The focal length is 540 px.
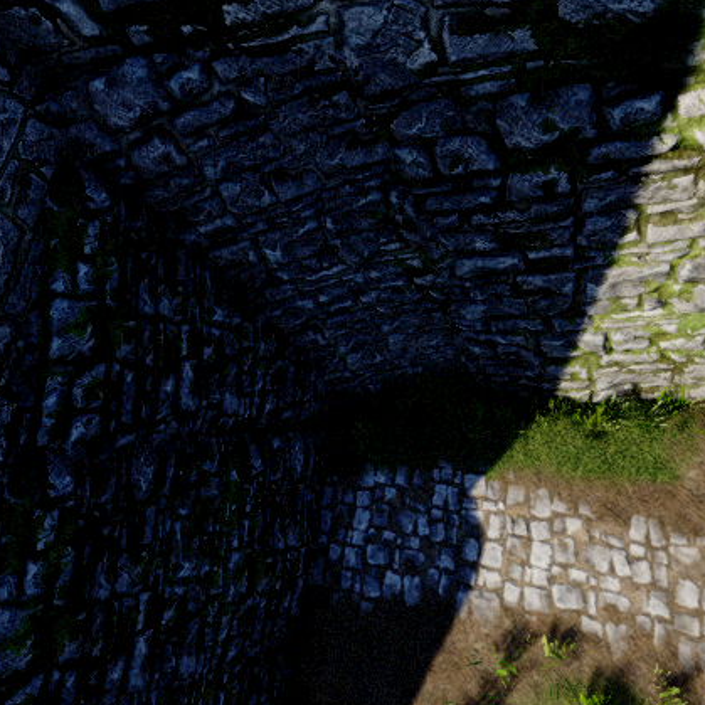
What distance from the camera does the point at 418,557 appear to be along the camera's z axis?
9.21m

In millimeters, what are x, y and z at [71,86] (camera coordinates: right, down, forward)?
(-3007, -2845, 5145)

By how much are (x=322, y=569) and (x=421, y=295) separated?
502 centimetres

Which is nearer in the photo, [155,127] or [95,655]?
[155,127]

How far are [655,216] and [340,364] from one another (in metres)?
5.01

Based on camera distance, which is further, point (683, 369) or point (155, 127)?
point (683, 369)

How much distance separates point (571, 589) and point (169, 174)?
25.9 feet

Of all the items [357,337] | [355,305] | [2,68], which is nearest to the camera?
[2,68]

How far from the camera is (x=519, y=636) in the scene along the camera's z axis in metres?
8.52

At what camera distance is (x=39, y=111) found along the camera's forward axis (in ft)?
16.9

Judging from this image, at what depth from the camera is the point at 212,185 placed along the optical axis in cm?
600

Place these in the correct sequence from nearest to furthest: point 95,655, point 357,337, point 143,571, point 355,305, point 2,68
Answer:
point 2,68 → point 95,655 → point 143,571 → point 355,305 → point 357,337

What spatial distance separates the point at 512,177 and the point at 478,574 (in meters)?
6.13

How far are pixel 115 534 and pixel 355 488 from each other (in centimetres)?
454

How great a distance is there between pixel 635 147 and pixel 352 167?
8.79ft

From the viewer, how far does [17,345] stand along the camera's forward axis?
17.3ft

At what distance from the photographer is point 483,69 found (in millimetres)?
4549

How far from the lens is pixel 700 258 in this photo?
20.3ft

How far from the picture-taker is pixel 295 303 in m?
7.79

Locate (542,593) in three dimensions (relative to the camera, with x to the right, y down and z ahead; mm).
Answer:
(2650, 3337, 8598)

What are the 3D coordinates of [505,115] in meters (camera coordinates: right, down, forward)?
(1.41, -2.25, 4.93)

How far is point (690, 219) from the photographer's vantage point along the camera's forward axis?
5713 millimetres

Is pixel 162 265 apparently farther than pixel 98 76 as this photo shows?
Yes
